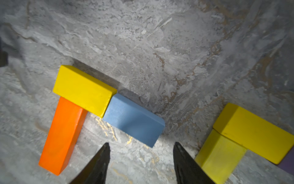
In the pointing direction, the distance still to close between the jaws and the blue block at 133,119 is 0.8 inches.
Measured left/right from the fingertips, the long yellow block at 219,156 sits 3.0 inches right.
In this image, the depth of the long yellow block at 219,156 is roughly 4.0 inches.
